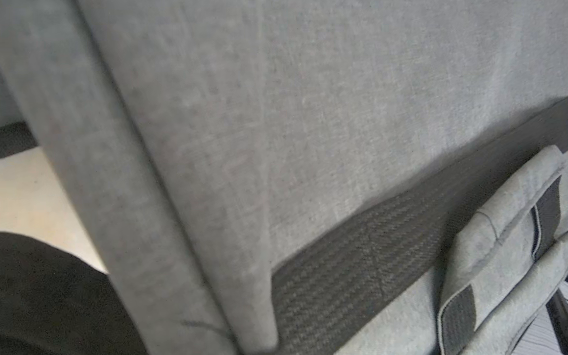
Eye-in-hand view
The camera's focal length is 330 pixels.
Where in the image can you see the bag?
[286, 76]
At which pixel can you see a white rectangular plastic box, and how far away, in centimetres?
I don't see the white rectangular plastic box anywhere in the frame.
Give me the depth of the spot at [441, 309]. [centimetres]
13.4 centimetres
